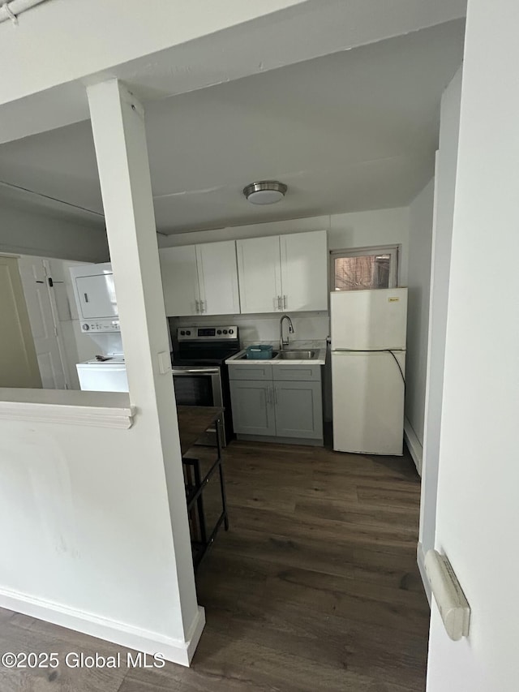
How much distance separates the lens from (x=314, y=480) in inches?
95.3

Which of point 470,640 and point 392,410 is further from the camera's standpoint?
point 392,410

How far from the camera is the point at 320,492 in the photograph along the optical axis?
2283 mm

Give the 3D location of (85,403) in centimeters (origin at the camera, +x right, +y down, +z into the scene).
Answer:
(-70, 23, 115)

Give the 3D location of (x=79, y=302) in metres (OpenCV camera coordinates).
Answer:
(-1.64, -0.40, 2.62)

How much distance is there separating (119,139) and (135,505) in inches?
53.0

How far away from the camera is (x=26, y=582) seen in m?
1.49

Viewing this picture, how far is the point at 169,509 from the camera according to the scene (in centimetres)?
114

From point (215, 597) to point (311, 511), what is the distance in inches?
33.3

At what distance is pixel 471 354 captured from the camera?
1.64ft

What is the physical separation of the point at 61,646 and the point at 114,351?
199cm

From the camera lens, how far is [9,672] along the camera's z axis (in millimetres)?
1279

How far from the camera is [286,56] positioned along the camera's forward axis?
83 cm

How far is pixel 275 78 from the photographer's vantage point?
110cm

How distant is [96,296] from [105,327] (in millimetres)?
282

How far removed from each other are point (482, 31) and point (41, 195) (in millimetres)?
2723

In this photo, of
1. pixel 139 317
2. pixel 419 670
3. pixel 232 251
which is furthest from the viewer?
pixel 232 251

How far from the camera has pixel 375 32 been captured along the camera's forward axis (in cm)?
76

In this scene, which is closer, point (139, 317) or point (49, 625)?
point (139, 317)

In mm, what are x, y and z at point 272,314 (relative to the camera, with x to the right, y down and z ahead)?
(150, -378, 3428)

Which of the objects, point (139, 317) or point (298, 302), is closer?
point (139, 317)

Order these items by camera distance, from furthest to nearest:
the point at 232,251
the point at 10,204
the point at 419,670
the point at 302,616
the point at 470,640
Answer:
the point at 232,251 → the point at 10,204 → the point at 302,616 → the point at 419,670 → the point at 470,640

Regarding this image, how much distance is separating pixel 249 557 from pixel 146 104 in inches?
95.1
